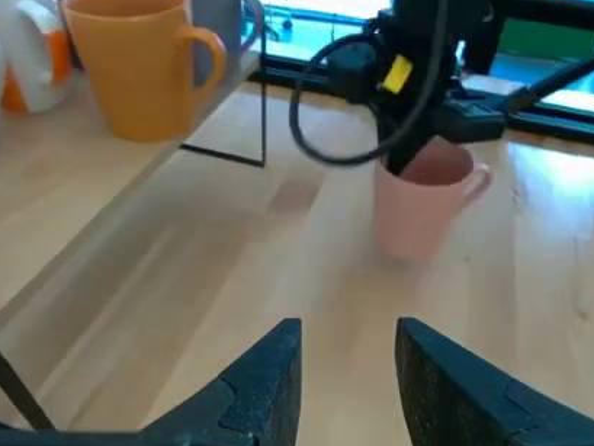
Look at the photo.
[request] A crop window starts centred on the image; to bring it closer to the handle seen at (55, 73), should it slide left or right?
[reply] Left.
[request] Which way should the camera pan to push the handle further from the centre of the view, right or left?
[reply] Right.
